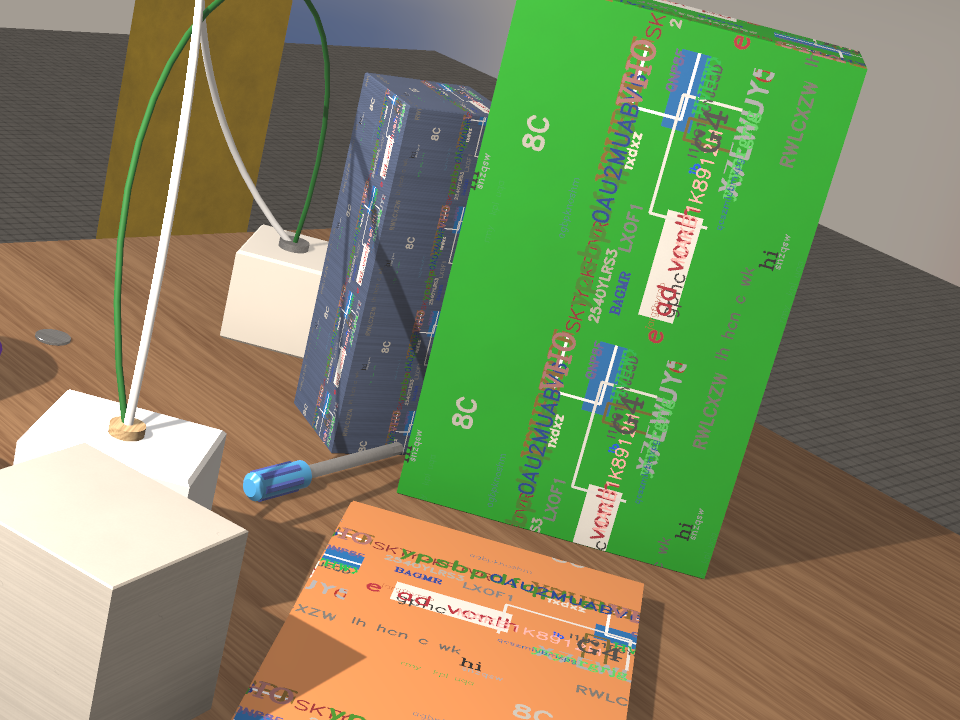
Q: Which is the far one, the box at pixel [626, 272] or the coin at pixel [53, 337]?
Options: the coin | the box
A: the coin
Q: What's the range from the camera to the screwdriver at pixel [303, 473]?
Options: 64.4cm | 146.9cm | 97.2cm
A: 97.2cm
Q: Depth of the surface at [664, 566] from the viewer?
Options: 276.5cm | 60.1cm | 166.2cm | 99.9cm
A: 99.9cm
